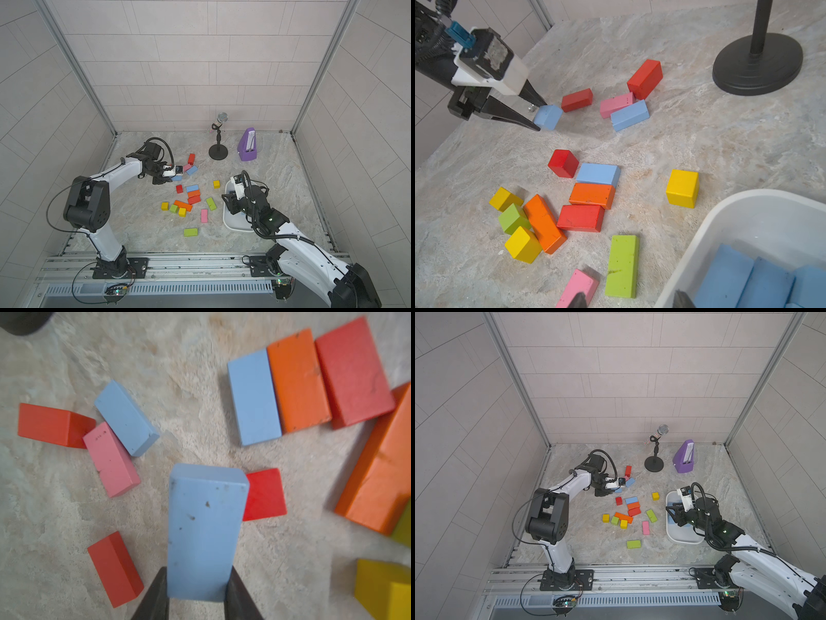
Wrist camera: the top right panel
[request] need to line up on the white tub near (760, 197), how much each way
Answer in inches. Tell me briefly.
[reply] 4.1 inches to the right and 0.0 inches up.
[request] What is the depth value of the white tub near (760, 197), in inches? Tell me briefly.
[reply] Somewhere near 6.7 inches.
